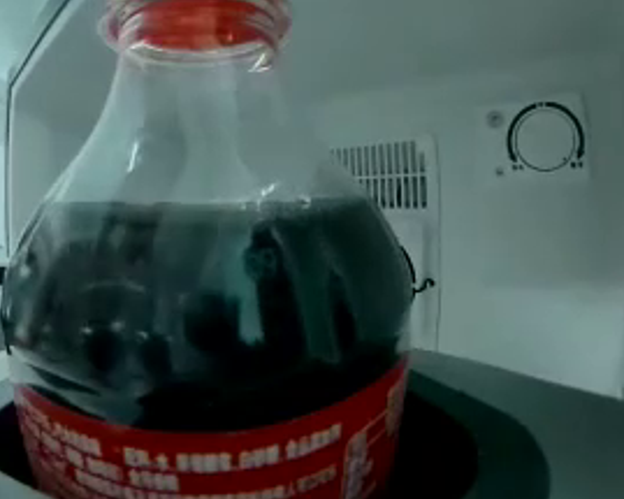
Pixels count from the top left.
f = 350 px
Is a dial visible? (yes/no)
Answer:
yes
Which has the larger distance to the camera, the spot at pixel 539,77 or the bottle at pixel 205,360?
Answer:
the spot at pixel 539,77
Estimate how far from the lens the spot at pixel 184,73 is. In cm, please.
Answer:
6 centimetres
